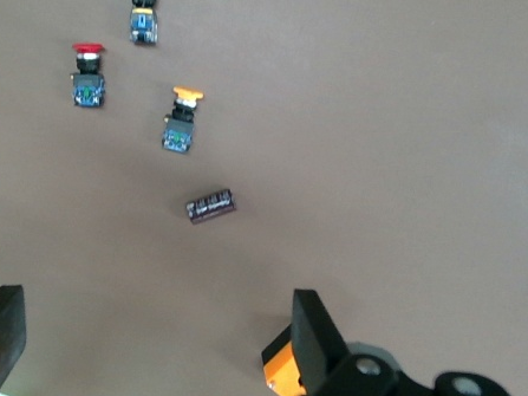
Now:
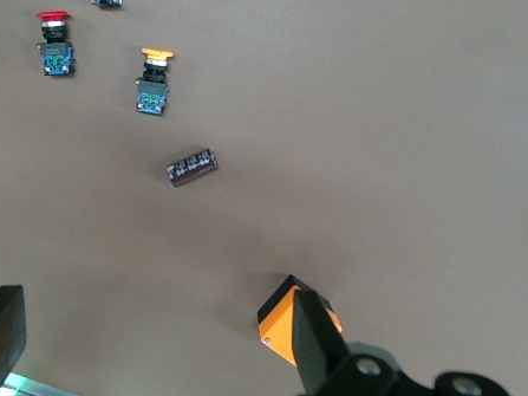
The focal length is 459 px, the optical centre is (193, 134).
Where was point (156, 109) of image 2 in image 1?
[182, 147]
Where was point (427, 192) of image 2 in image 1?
[435, 247]
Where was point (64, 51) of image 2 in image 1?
[96, 83]
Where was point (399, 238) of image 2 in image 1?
[406, 290]
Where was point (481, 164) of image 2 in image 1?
[489, 225]
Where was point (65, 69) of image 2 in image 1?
[96, 101]
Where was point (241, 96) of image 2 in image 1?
[265, 141]
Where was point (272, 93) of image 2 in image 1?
[295, 141]
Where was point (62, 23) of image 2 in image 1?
[96, 55]
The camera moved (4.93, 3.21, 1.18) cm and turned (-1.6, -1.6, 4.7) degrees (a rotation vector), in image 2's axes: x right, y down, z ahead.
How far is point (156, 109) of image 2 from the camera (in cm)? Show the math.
Match in image 1: (182, 147)
Lens distortion: small
With the camera's turn undone = (182, 147) rotated by (1.6, 1.6, -4.7) degrees = (195, 135)
Disparity in x = 195 - 156 = 39 px
Pixels from centre = 195 - 193 = 2 px
Depth = (focal length * move right - pixels from centre * move ahead) / disparity = (459 * 4.93 - 2 * 1.18) / 39 = (2262.87 - 2.36) / 39 = 2260.51 / 39 = 58.0 cm
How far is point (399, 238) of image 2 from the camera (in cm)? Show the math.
Match in image 1: (406, 290)
Lens distortion: small
With the camera's turn undone = (406, 290) rotated by (1.6, 1.6, -4.7) degrees = (432, 259)
Disparity in x = 432 - 399 = 33 px
Pixels from centre = 432 - 193 = 239 px
Depth = (focal length * move right - pixels from centre * move ahead) / disparity = (459 * 4.93 - 239 * 1.18) / 33 = (2262.87 - 282.02) / 33 = 1980.85 / 33 = 60.0 cm
